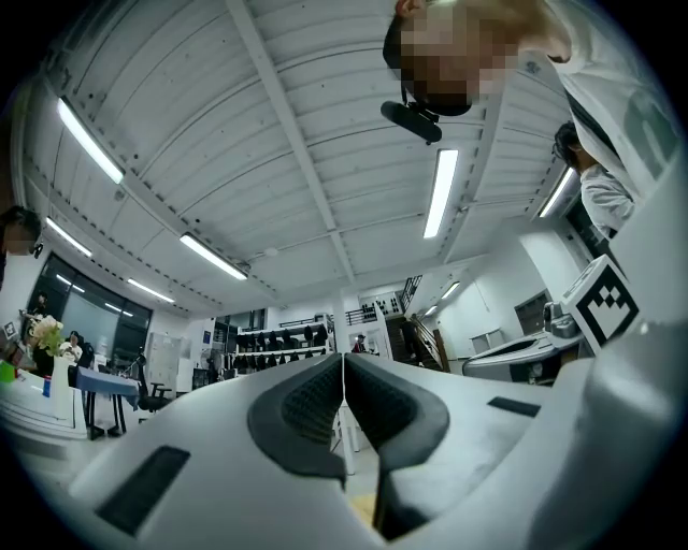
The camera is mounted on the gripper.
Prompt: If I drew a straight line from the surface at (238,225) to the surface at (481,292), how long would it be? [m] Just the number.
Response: 5.59

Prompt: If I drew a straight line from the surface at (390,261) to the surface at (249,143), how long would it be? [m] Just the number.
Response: 3.05

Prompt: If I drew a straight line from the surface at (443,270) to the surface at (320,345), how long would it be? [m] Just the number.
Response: 3.13

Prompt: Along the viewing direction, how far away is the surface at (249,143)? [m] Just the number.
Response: 1.17

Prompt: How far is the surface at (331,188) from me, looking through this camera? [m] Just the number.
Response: 1.78

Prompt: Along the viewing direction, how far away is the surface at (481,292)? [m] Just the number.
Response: 3.61

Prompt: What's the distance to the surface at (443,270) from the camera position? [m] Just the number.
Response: 3.43

